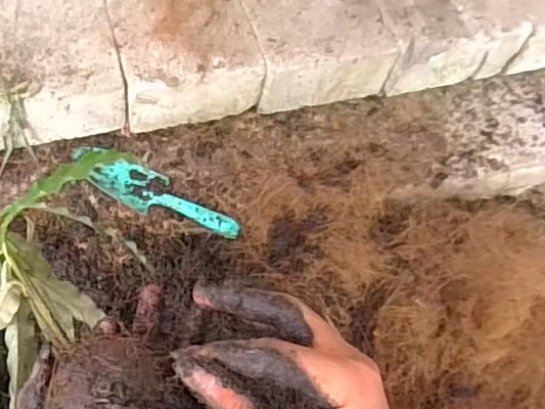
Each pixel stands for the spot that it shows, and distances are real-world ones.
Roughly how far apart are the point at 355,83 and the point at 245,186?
235 millimetres

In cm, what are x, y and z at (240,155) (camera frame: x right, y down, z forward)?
(-5.3, -7.1, 86.6)

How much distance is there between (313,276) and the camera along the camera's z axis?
0.796 meters

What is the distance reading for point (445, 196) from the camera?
90.4 centimetres

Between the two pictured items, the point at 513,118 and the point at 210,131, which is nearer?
the point at 210,131

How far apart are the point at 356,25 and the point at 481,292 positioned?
0.412 m

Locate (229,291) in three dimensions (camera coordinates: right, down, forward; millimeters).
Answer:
(-26, 49, 320)

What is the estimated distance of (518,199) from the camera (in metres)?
0.983

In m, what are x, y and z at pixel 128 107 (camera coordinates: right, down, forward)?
(-0.209, -0.138, 0.806)

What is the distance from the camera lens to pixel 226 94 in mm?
842

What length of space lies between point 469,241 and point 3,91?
0.642 metres

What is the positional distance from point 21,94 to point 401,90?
568 millimetres

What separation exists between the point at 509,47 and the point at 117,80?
587 millimetres

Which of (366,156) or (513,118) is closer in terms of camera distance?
(366,156)

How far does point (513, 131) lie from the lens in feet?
3.183

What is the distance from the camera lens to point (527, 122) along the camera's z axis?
98.1cm

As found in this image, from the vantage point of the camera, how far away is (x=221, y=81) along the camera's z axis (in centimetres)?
81.9

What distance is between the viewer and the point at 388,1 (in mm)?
930

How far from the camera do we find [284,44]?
2.811 feet

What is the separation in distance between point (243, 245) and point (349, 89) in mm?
303
